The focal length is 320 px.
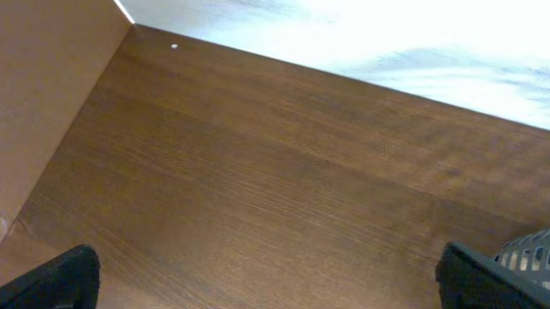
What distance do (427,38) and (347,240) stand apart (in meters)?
0.29

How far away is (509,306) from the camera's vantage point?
6.7cm

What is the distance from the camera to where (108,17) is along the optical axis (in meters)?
0.59

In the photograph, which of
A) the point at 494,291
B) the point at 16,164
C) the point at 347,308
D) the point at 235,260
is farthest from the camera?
the point at 16,164

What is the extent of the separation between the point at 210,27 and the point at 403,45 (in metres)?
0.33

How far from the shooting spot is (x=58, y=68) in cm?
52.5

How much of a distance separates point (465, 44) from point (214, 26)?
38.9cm

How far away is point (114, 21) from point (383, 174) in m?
0.56

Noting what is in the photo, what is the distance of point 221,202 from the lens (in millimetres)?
497

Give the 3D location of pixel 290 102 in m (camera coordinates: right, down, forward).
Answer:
(0.026, -0.088, 0.537)

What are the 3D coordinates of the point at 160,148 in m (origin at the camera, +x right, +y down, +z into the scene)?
(-0.193, -0.010, 0.542)

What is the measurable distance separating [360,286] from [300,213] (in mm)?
130

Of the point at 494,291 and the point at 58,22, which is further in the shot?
the point at 58,22

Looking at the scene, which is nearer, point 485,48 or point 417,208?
point 485,48

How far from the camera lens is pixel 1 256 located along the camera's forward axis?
0.52 meters

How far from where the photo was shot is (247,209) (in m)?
0.49

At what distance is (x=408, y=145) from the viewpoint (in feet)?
1.59

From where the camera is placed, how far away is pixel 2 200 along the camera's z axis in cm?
50.3

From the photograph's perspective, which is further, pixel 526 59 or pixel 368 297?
pixel 368 297

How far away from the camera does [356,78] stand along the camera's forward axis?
0.54 m

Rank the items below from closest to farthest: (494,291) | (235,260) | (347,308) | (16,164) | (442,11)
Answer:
(494,291) < (442,11) < (347,308) < (235,260) < (16,164)

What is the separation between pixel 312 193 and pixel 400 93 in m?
0.22

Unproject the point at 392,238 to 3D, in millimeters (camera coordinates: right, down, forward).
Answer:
(166, 119, 447)
